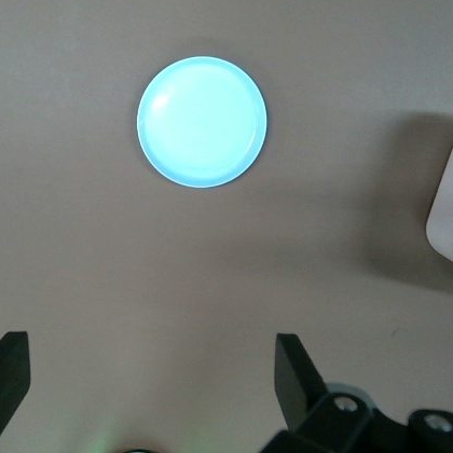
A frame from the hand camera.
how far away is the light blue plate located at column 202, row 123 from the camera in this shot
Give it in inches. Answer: approximately 23.9 in
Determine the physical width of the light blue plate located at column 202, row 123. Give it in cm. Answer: approximately 18.6 cm
